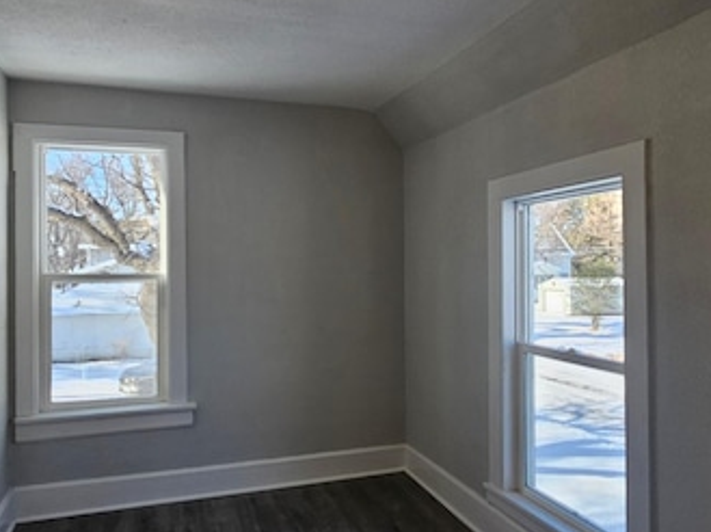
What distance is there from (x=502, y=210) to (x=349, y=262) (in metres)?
1.19

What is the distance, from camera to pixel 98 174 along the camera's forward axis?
323cm

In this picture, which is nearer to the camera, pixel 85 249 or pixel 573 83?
pixel 573 83

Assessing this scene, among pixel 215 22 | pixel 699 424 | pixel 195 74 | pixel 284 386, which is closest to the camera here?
pixel 699 424

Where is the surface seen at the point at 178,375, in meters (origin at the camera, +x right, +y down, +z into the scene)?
(-1.03, 0.63, 3.30)

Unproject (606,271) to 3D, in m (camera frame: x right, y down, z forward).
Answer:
(0.98, 0.02, 2.31)

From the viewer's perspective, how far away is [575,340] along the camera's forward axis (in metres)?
2.48

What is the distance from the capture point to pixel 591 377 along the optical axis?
7.81 feet

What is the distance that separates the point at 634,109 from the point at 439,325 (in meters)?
1.68

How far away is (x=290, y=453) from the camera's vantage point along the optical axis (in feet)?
11.6

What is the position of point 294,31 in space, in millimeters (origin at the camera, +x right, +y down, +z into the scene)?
(-260, -989, 2405)

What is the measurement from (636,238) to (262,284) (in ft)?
6.97

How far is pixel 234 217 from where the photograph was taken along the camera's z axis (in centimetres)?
342

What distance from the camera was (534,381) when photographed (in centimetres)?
275

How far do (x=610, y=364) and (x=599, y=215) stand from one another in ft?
1.91

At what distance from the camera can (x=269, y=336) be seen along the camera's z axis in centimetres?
351

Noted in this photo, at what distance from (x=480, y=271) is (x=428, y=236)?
0.59 m

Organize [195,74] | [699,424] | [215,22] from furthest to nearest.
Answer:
1. [195,74]
2. [215,22]
3. [699,424]

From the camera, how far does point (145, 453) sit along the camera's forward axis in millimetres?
3248

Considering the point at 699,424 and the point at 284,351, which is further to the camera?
the point at 284,351

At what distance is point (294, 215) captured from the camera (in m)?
3.55

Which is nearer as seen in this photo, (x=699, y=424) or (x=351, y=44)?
(x=699, y=424)

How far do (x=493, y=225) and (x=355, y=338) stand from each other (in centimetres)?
129
